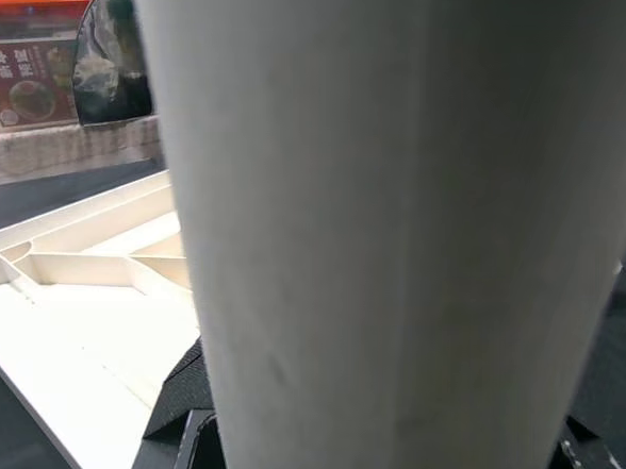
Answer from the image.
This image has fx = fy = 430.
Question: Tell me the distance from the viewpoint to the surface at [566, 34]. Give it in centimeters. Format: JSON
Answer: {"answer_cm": 4.2}

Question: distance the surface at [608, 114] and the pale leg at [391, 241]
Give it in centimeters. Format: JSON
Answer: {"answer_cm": 2.5}

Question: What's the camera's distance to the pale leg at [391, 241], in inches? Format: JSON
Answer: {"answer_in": 1.8}

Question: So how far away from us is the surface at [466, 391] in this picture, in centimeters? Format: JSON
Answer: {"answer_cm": 5.1}

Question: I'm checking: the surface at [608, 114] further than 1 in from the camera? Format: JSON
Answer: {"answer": true}

